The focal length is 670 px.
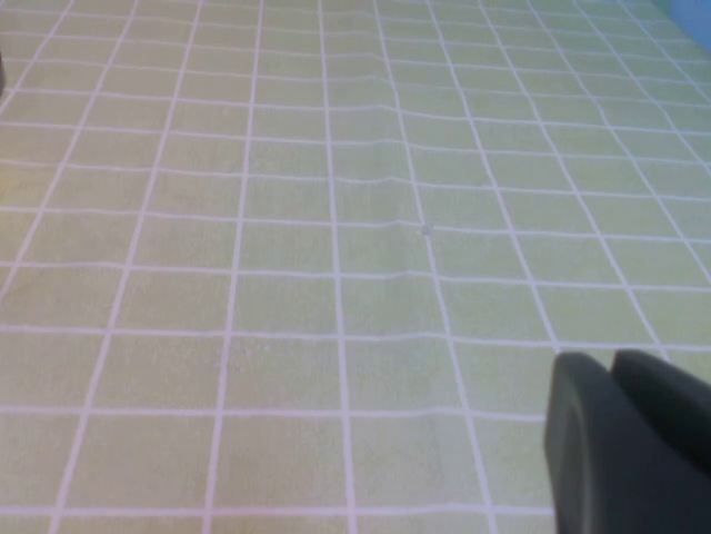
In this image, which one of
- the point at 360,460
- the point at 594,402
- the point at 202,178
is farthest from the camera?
the point at 202,178

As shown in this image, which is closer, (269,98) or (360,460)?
(360,460)

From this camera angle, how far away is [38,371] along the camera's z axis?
304mm

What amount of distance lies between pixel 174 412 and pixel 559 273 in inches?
9.19

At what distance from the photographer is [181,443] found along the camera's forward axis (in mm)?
281

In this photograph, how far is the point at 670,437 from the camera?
0.276ft

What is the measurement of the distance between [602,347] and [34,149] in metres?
0.36

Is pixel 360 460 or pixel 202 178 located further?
pixel 202 178

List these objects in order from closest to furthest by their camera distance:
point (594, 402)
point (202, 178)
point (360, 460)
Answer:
1. point (594, 402)
2. point (360, 460)
3. point (202, 178)

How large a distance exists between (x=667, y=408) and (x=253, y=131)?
1.388 feet

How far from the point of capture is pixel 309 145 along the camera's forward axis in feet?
1.57

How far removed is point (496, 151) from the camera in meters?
0.50

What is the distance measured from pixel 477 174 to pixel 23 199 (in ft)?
0.96

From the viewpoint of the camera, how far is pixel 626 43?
0.68 meters

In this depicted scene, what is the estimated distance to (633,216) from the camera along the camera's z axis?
45.8 centimetres

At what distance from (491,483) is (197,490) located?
11.9 cm

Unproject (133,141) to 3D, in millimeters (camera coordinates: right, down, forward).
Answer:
(-147, -94, 454)

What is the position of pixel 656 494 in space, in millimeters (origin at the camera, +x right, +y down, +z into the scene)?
(29, 20, 65)

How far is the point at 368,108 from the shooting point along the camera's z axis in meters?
0.53

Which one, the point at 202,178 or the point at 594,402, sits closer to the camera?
the point at 594,402

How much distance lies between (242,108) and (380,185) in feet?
0.43

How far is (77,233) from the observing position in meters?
0.38

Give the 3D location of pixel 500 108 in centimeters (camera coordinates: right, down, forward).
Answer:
(12.0, -14.2, 55.5)
